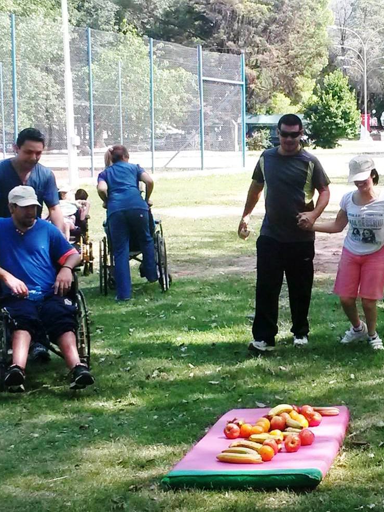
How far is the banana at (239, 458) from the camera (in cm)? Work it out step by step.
Edges: (216, 457), (261, 459)
Physical size: about 23.5 cm
Size in the image = sqrt((261 - 216)^2 + (459 - 457)^2) = 45 px
Focal length: about 1000 px
Distance = focal length * physical size / size in the image = 1000 * 23.5 / 45 = 522.2 cm
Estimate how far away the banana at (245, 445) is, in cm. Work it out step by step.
Edges: (231, 443), (260, 447)
Physical size: about 15.9 cm
Size in the image = sqrt((260 - 231)^2 + (447 - 443)^2) = 29 px
Distance = focal length * physical size / size in the image = 1000 * 15.9 / 29 = 548.3 cm
